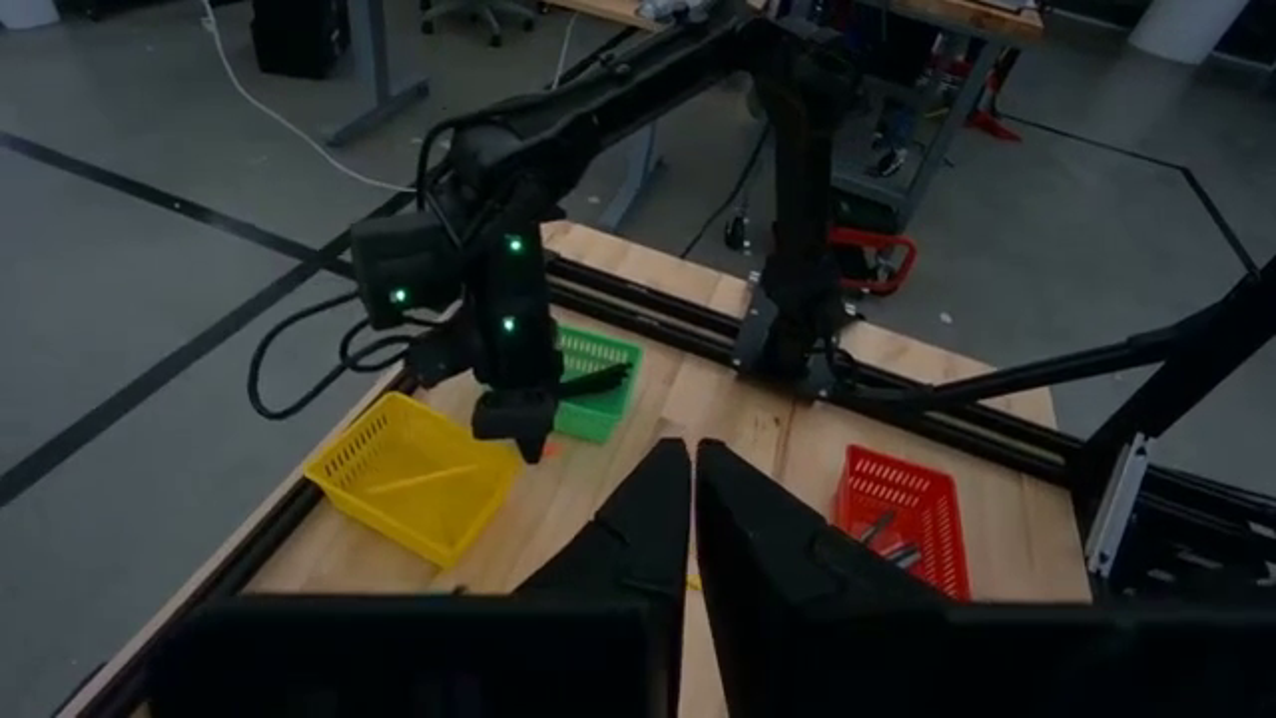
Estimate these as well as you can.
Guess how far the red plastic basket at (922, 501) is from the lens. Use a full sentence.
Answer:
The image puts the red plastic basket at (922, 501) at a depth of 66.8 cm.
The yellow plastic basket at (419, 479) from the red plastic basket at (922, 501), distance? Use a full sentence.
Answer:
The real-world distance between the yellow plastic basket at (419, 479) and the red plastic basket at (922, 501) is approximately 50.4 cm.
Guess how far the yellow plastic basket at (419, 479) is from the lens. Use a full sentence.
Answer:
The distance from the camera to the yellow plastic basket at (419, 479) is 60.0 cm.
